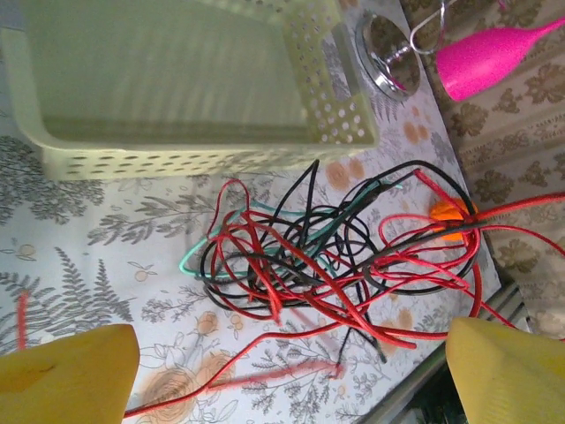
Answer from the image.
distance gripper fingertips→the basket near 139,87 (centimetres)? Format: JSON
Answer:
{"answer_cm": 27.3}
